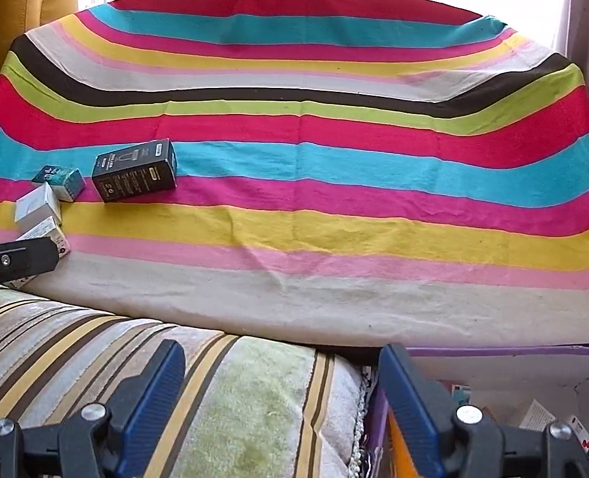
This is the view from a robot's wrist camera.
**Is it the case that pixel x=382, y=281 is closer to the camera than pixel x=453, y=448?**
no

**Is it the case that pixel x=287, y=8 is closer to the camera than pixel x=154, y=268?**
no

**Is it the case that pixel x=412, y=81 is closer to the camera than pixel x=127, y=423?**
no

**Quick one: depth of pixel x=102, y=61, in cm?**
49.4 centimetres

**Estimate the real-world distance between pixel x=102, y=61 and pixel x=453, y=448. Measure in cm.**
69.5 centimetres

